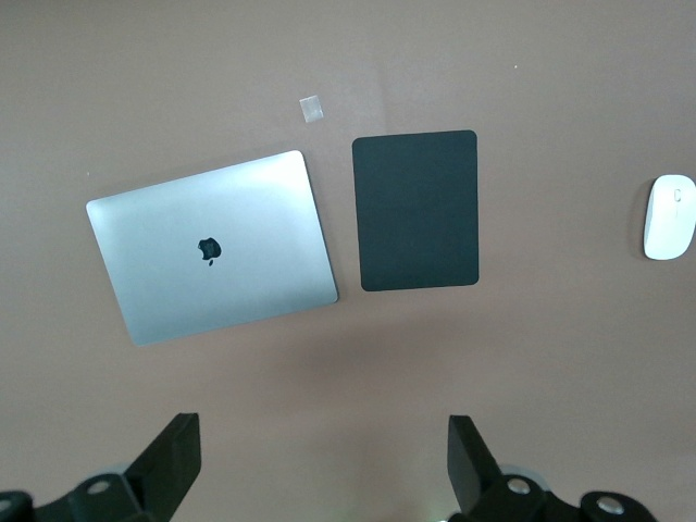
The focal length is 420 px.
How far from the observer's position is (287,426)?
2.066ft

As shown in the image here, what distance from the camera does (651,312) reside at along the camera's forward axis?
0.587 metres

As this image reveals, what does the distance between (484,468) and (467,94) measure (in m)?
0.517

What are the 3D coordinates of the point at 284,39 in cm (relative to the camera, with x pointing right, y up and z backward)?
(-8.5, 28.5, -52.9)

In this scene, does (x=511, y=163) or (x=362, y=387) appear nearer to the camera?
(x=511, y=163)

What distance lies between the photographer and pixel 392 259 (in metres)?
0.578

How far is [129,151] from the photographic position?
0.558m

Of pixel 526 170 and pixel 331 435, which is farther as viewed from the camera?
pixel 331 435

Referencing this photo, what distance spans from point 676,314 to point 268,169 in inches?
23.64

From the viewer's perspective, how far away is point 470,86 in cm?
53.5

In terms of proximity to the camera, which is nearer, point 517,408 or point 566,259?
point 566,259

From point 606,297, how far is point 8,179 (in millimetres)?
838

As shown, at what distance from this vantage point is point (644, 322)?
59.0cm

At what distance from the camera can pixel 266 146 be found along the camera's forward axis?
55.4cm

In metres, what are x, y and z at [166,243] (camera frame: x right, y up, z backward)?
(-0.250, 0.031, -0.569)

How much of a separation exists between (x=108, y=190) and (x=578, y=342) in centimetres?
68.7

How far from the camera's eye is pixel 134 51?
534 millimetres

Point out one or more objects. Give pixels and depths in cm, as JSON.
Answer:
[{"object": "mouse", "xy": [669, 218], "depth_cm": 54.7}]
